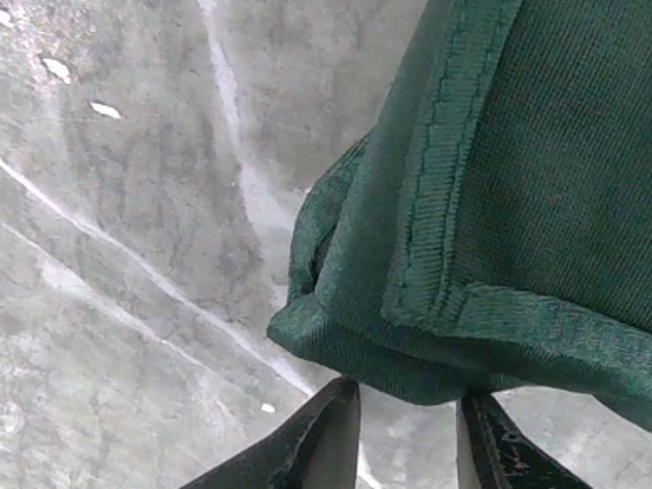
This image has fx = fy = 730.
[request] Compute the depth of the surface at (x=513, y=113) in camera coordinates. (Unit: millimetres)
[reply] about 90mm
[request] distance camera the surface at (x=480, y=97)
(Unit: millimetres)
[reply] about 89mm
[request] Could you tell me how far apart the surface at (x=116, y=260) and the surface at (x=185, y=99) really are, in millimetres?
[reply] about 35mm
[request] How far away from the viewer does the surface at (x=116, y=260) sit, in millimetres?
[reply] about 141mm
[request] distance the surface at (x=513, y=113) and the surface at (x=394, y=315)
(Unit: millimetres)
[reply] about 32mm
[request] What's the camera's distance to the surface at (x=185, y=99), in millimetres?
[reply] about 124mm
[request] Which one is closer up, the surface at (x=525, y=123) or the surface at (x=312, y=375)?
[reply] the surface at (x=525, y=123)
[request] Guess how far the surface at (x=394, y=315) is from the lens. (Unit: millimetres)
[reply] about 102mm
